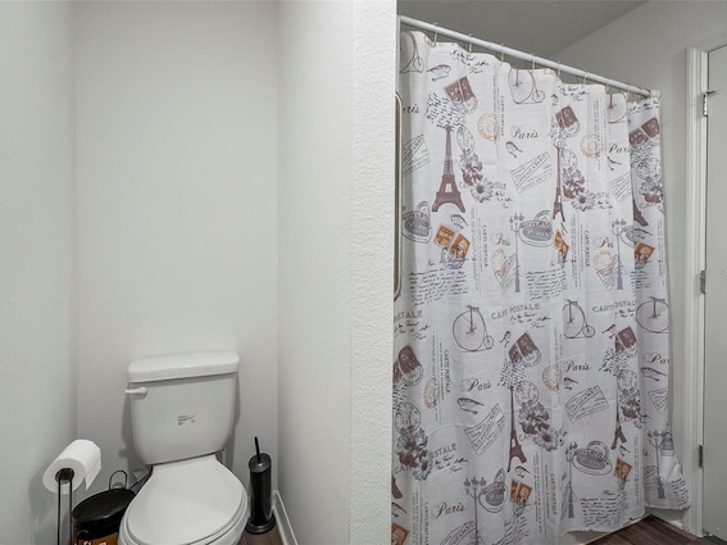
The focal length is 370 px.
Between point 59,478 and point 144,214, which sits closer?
point 59,478

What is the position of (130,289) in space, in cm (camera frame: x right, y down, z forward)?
(-99, 7, 154)

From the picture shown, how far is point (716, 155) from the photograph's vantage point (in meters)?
1.63

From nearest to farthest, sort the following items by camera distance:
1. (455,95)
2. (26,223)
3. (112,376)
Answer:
(26,223) → (455,95) → (112,376)

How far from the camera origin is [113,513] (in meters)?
1.22

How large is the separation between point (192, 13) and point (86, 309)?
135cm

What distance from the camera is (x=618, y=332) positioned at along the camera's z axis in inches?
65.4

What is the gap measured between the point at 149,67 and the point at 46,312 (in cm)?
107

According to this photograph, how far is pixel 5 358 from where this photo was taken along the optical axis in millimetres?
901

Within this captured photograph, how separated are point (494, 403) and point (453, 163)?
2.85 feet

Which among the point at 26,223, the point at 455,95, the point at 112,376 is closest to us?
the point at 26,223

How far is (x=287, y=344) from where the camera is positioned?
5.17ft

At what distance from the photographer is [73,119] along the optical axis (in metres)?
1.42

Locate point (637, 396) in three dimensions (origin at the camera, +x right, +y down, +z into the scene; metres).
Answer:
(1.22, 0.56, 1.68)

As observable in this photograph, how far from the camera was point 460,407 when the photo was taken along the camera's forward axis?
4.31 ft

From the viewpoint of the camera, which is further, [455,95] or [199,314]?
[199,314]

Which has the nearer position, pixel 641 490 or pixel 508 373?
pixel 508 373

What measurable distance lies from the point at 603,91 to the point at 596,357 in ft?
3.77

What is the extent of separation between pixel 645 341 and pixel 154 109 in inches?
97.2

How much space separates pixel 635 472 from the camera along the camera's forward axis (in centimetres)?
166

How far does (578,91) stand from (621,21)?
78 centimetres

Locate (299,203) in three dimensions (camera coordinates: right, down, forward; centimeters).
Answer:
(-24, -26, 137)

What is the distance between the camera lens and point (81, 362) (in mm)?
1489
